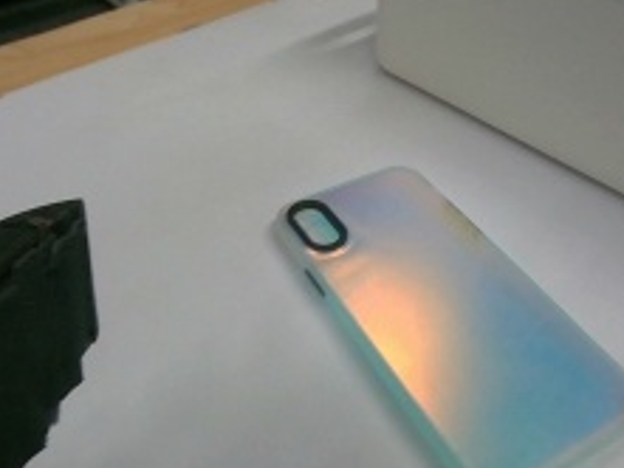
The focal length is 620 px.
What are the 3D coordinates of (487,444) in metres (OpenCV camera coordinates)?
(0.057, 0.069, 0.203)

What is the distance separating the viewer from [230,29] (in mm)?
406

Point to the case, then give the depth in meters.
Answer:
(453, 328), 0.236 meters

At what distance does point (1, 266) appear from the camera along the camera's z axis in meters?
0.073

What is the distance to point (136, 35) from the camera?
436 millimetres

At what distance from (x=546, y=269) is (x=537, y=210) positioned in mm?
37

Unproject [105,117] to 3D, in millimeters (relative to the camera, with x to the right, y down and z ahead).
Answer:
(-111, -63, 329)

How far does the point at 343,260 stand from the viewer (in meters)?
0.259

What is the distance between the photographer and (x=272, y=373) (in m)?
0.220

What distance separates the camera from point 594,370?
224 mm

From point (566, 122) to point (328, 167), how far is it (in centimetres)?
11.6

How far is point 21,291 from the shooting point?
0.241ft

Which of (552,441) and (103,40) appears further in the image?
(103,40)

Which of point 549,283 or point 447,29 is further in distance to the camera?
point 447,29

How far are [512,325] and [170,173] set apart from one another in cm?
17.0

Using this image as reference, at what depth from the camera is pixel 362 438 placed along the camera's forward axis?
0.204 meters

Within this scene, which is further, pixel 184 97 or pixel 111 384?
pixel 184 97

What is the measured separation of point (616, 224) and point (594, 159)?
0.033m
